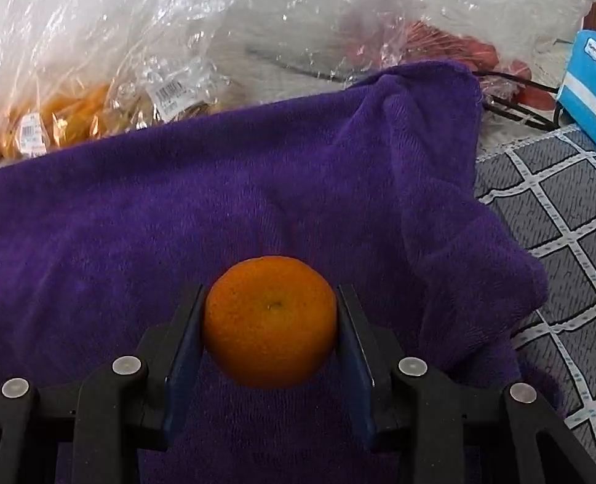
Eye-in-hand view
depth order the spot at pixel <45, 220> vs the spot at pixel <370, 148> - farther	the spot at pixel <45, 220>
the spot at pixel <341, 85> or the spot at pixel <433, 80> nearer camera	the spot at pixel <433, 80>
depth to the spot at pixel <329, 413>	12.1 cm
sensor-to-spot at pixel <198, 192> distance	20.8 cm
